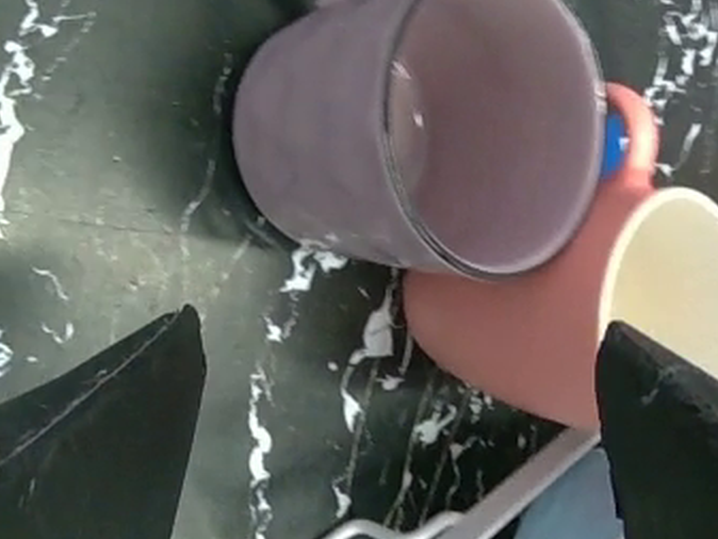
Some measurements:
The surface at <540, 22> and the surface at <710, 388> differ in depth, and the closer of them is the surface at <710, 388>.
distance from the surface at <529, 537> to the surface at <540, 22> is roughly 17.8 cm
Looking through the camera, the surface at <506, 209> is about 26.6 cm away.
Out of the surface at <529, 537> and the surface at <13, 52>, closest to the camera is the surface at <13, 52>.
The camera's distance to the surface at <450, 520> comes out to 29.8 cm.
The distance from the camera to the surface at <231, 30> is 27.1 cm.
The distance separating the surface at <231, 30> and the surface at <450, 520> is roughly 18.4 cm.
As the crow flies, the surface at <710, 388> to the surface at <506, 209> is 16.7 cm.
